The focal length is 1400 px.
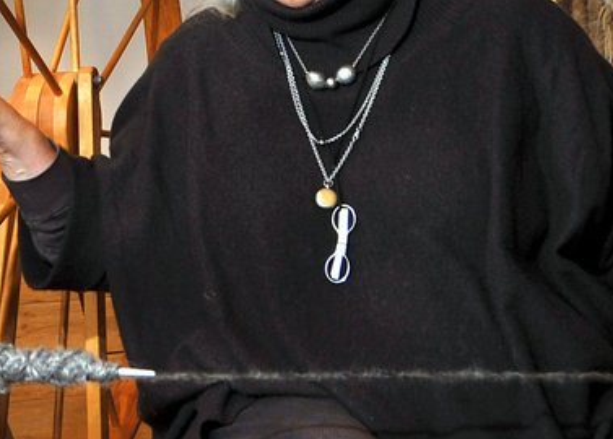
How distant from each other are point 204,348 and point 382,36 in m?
0.40

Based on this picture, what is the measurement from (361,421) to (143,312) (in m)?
0.29

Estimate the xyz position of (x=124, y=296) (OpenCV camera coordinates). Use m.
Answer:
(-0.21, 0.09, 1.58)

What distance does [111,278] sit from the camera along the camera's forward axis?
1.59 metres

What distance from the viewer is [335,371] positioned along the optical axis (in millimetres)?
1469

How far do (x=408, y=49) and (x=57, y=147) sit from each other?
413 millimetres

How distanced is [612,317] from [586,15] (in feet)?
5.76

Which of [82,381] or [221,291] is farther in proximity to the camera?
[221,291]

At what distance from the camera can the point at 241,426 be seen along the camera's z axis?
1.43 metres

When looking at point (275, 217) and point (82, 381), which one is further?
point (275, 217)

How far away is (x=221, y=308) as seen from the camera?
1.52 metres

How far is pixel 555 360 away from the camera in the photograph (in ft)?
4.91

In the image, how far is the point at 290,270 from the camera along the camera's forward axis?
1508mm

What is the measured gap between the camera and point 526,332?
1490mm

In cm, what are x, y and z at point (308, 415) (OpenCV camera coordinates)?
(0, 19, 140)

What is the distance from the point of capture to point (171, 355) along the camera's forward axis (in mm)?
1541

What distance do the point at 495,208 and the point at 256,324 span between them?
0.93 ft

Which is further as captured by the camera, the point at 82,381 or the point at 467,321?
the point at 467,321

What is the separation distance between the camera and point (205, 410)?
1.47 m

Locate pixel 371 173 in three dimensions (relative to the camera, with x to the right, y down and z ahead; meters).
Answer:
(0.07, -0.05, 1.51)

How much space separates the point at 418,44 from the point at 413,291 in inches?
11.3
